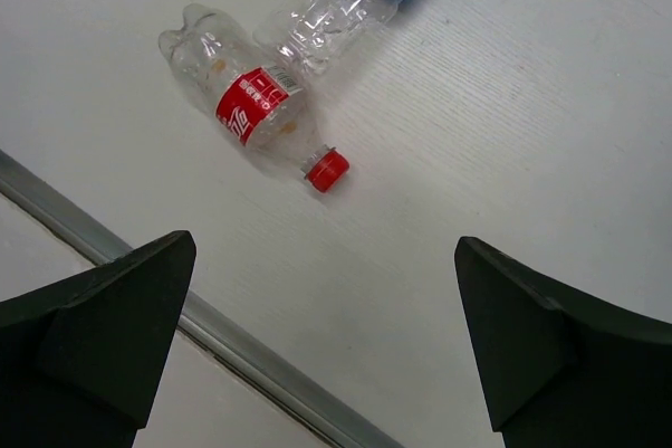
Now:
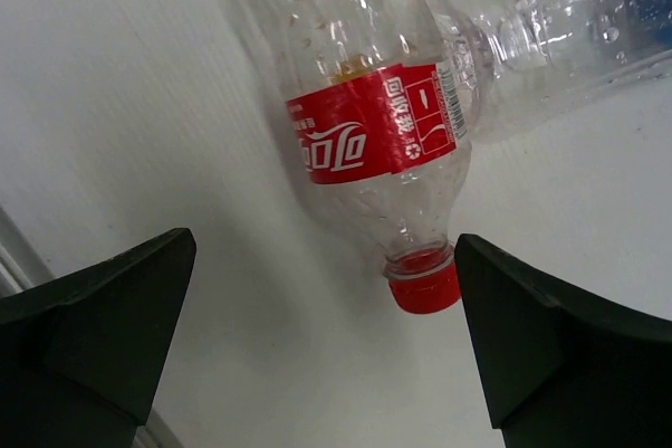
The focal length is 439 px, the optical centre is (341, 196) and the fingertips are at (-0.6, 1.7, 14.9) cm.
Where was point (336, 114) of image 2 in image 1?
[229, 108]
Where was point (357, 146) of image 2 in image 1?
[243, 116]
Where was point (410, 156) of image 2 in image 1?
[265, 108]
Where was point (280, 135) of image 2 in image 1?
[226, 135]
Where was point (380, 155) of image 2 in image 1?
[253, 114]
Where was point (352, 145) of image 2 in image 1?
[241, 117]
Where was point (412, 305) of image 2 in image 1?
[322, 185]
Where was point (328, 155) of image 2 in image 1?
[237, 128]
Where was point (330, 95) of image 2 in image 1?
[224, 101]
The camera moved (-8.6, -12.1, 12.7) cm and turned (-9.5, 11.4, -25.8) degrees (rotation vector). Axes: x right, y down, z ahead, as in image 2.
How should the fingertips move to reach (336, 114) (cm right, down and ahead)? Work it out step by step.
Same point in image 1: (229, 108)
Lens distortion: small
Corrected for the turn = (229, 108) rotated by (9.5, -11.4, 25.8) degrees = (198, -45)
Shift in y = -45 - 114 = -159 px
Pixels from centre = -45 - 196 = -241 px
Depth = (focal length · move down - pixels from centre · move ahead) / shift = (439 · (-12.1) - (-241) · 12.7) / (-159) = (-5311.9 - (-3060.7)) / (-159) = -2251.2 / (-159) = 14.2 cm
Right of the camera = (x - centre x) · depth / focal length = (336 - 341) · 14.2 / 439 = -0.2 cm
Down from the camera = (y - centre y) · depth / focal length = (114 - 196) · 14.2 / 439 = -2.7 cm
From the fingertips = (right, down, depth) - fingertips = (-0.2, -2.7, 14.2) - (-0.6, 1.7, 14.9) = (0.4, -4.4, -0.7) cm
Between the fingers? no
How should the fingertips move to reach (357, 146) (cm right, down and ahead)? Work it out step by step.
Same point in image 1: (243, 116)
Lens distortion: small
Corrected for the turn = (243, 116) rotated by (9.5, -11.4, 25.8) degrees = (209, -28)
Shift in y = -28 - 146 = -174 px
Pixels from centre = -28 - 196 = -224 px
Depth = (focal length · move down - pixels from centre · move ahead) / shift = (439 · (-12.1) - (-224) · 12.7) / (-174) = (-5311.9 - (-2844.8)) / (-174) = -2467.1 / (-174) = 14.2 cm
Right of the camera = (x - centre x) · depth / focal length = (357 - 341) · 14.2 / 439 = 0.5 cm
Down from the camera = (y - centre y) · depth / focal length = (146 - 196) · 14.2 / 439 = -1.6 cm
From the fingertips = (right, down, depth) - fingertips = (0.5, -1.6, 14.2) - (-0.6, 1.7, 14.9) = (1.1, -3.3, -0.7) cm
Between the fingers? no
